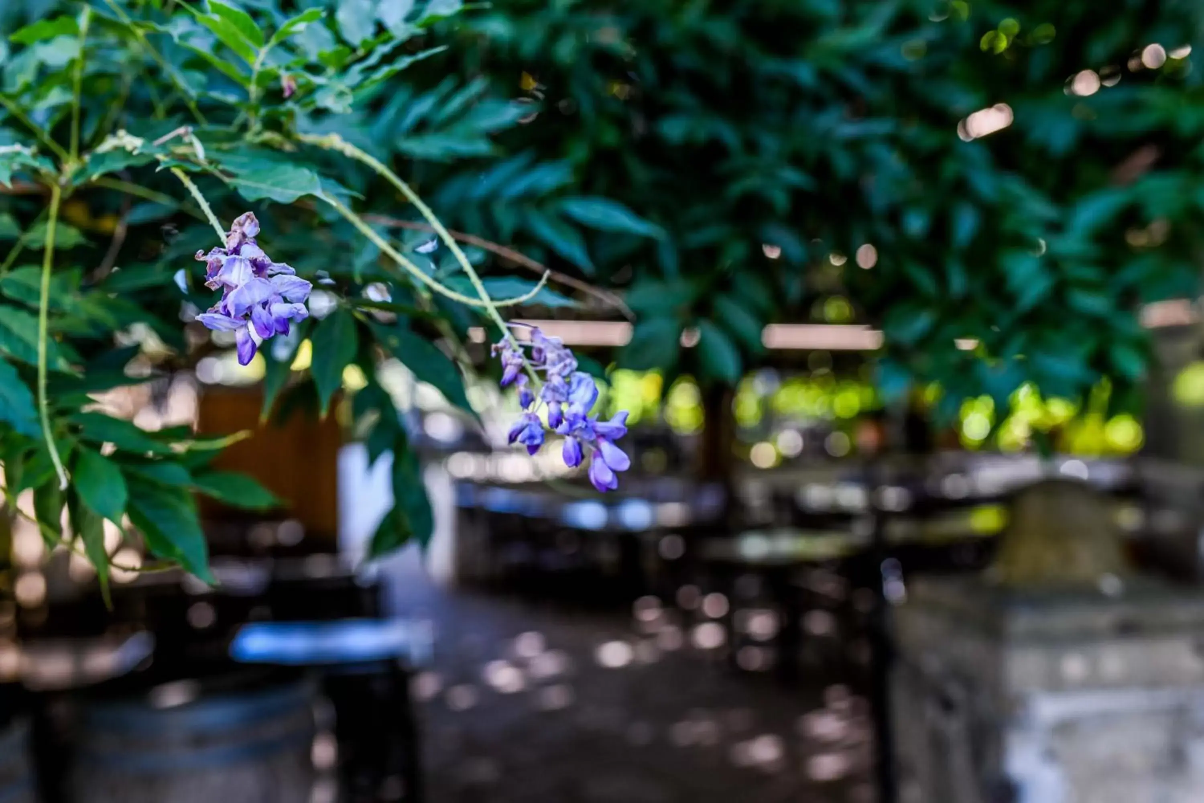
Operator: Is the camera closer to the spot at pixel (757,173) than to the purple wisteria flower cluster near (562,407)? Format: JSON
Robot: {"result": false}
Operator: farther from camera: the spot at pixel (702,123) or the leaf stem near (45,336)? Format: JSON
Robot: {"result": "spot at pixel (702,123)"}
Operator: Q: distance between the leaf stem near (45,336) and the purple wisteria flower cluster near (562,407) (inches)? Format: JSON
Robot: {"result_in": 13.8}
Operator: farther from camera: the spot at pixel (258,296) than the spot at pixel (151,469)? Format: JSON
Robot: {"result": false}
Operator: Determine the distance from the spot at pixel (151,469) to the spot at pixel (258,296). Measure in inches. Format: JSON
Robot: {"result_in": 12.8}
